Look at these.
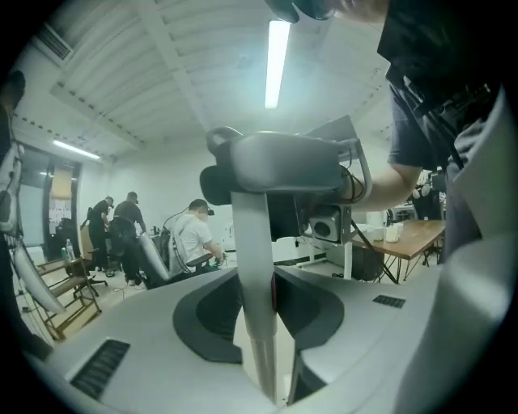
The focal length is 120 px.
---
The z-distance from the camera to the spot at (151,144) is 7 ft.
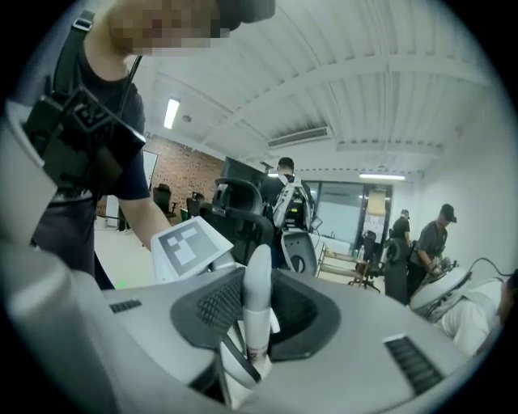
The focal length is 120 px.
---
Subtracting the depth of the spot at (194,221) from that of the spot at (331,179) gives 12 ft.
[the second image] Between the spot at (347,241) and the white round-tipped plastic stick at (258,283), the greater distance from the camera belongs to the spot at (347,241).
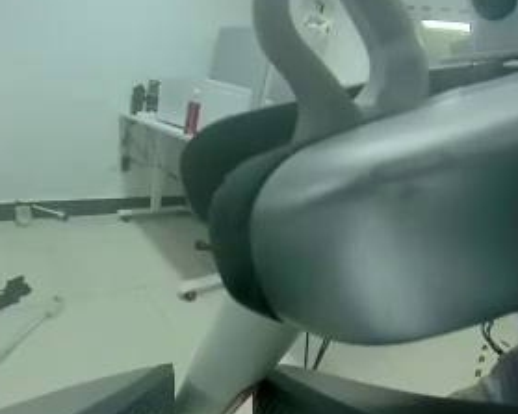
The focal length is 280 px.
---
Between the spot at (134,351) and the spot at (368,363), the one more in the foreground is the spot at (134,351).
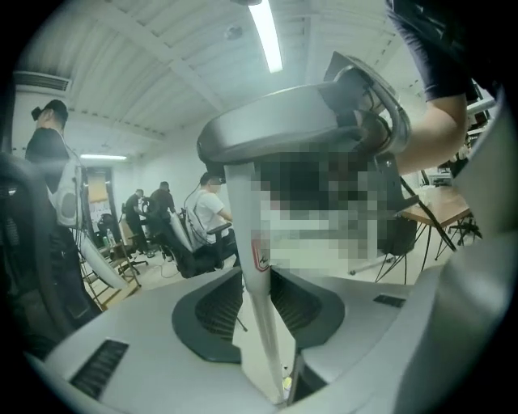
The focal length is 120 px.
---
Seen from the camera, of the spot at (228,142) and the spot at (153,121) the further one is the spot at (153,121).
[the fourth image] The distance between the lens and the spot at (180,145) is 8 ft.
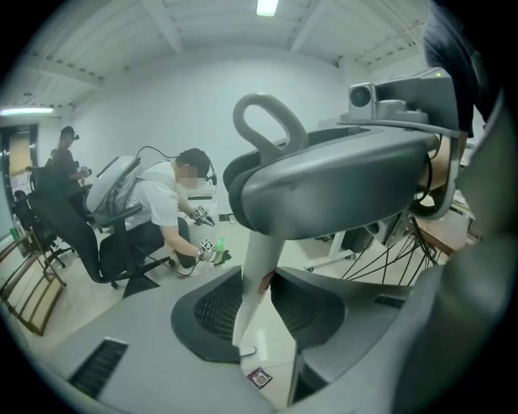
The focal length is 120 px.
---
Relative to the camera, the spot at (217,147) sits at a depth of 5 ft.
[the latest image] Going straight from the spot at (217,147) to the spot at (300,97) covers 5 ft.
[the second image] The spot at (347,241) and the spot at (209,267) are 15 ft apart.
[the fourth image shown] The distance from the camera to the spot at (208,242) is 4 ft.
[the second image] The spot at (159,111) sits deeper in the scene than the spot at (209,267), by 6 ft.
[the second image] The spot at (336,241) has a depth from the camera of 12 ft.
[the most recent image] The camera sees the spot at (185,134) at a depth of 5 ft.
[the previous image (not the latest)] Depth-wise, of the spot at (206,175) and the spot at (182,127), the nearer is the spot at (206,175).
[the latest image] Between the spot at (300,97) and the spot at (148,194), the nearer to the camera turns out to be the spot at (148,194).
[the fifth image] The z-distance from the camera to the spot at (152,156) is 5 ft.
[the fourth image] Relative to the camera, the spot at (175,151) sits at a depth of 8 ft.
